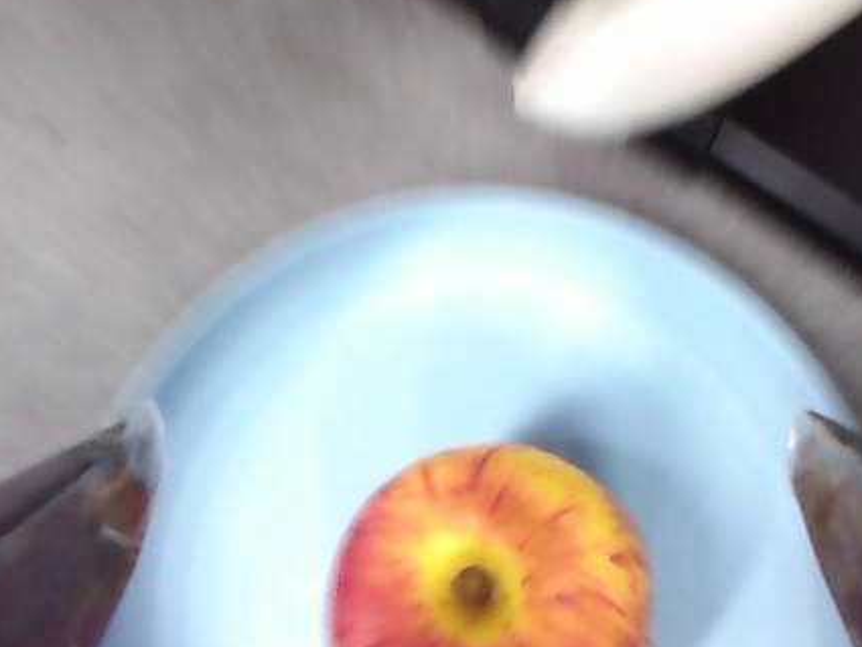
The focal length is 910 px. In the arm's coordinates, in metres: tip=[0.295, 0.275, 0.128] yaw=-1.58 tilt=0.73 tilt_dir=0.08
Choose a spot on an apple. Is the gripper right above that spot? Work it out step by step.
Apple: at (491, 562)
Where the gripper would land: (498, 479)
Offset right in the picture: about -0.001 m
Offset up in the picture: about -0.015 m
Picture right, in the arm's axes = (cos(yaw), sin(yaw)) = (cos(-1.58), sin(-1.58)) = (-0.009, -1.000)
Picture up, in the arm's axes = (-sin(yaw), cos(yaw)) = (1.000, -0.009)
Move = offset right * picture right + offset up * picture up = -0.001 * (-0.009, -1.000) + (-0.015) * (1.000, -0.009) = (-0.015, 0.001) m
Target = tip + move = (0.295, 0.275) + (-0.015, 0.001) = (0.280, 0.276) m
Length of the move = sqrt((-0.015)^2 + 0.001^2) = 0.015 m
Lined up (within 0.02 m)? 0.015 < 0.02, so yes
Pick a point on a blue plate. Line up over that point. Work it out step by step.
Blue plate: at (418, 325)
Where the gripper would land: (498, 479)
Offset right in the picture: about -0.024 m
Offset up in the picture: about 0.049 m
Picture right, in the arm's axes = (cos(yaw), sin(yaw)) = (cos(-1.58), sin(-1.58)) = (-0.009, -1.000)
Picture up, in the arm's axes = (-sin(yaw), cos(yaw)) = (1.000, -0.009)
Move = offset right * picture right + offset up * picture up = -0.024 * (-0.009, -1.000) + 0.049 * (1.000, -0.009) = (0.049, 0.024) m
Target = tip + move = (0.295, 0.275) + (0.049, 0.024) = (0.344, 0.299) m
Length of the move = sqrt(0.049^2 + 0.024^2) = 0.055 m
Lined up before the move (within 0.02 m)? 0.055 >= 0.02, so no
